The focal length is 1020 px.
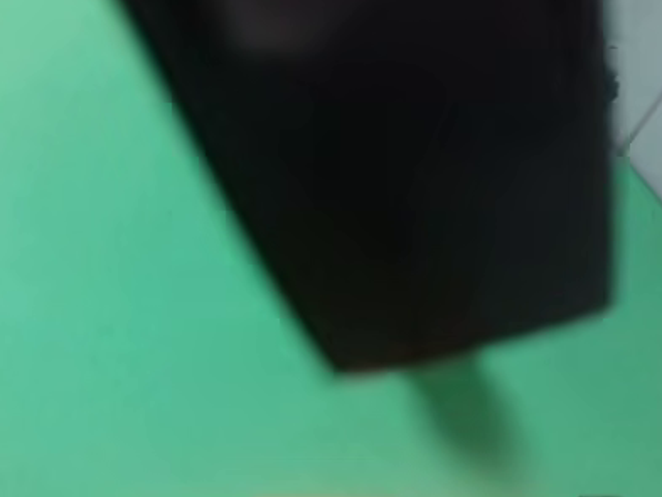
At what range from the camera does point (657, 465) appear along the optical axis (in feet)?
1.49

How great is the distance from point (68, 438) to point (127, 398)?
0.03 meters

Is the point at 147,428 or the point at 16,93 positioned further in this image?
the point at 16,93

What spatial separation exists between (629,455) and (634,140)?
191 mm

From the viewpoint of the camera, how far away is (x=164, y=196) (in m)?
0.45

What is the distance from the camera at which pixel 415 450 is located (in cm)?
41.7

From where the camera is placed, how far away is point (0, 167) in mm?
434

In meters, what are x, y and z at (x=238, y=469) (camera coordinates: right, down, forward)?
(-0.035, 0.084, 0.386)

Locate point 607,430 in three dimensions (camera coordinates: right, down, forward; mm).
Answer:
(121, 80, 457)

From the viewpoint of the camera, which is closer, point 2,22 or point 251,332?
point 251,332

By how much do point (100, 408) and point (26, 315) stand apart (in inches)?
1.92

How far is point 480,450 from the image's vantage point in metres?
0.43

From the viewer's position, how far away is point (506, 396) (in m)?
0.45

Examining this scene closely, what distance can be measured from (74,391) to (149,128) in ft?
0.47

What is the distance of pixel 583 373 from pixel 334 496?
14.4 cm

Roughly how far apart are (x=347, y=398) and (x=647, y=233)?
21.3 cm

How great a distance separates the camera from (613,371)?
1.574ft

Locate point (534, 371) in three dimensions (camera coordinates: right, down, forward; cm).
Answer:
(9.1, 5.5, 46.4)

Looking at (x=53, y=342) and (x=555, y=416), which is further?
(x=555, y=416)

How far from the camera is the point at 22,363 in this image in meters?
0.38

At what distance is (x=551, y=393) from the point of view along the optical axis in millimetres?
459
